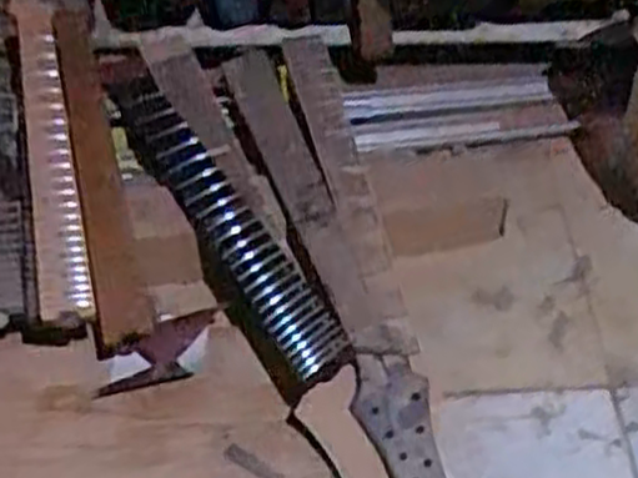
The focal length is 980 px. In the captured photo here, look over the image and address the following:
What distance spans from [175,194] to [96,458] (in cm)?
32.7

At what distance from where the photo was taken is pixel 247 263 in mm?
1168

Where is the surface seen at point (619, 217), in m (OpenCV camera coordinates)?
(0.392, -0.027, 1.269)

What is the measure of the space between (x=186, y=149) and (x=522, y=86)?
509 mm

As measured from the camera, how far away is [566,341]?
1.153m

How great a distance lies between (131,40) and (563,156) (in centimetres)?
60.6

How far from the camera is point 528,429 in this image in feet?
3.538

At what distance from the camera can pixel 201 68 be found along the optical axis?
1.358m

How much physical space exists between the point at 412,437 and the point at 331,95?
0.527m

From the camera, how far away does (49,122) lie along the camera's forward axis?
3.916 feet

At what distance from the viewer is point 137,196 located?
3.843 feet

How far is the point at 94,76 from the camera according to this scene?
1.361 meters

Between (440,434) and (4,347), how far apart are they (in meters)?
0.491

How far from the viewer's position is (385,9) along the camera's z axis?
1.360 meters

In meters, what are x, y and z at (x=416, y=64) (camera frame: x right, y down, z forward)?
(0.138, -0.244, 1.410)

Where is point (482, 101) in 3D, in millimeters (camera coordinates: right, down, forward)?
(233, -193, 1410)

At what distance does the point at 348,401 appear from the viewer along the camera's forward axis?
1051mm
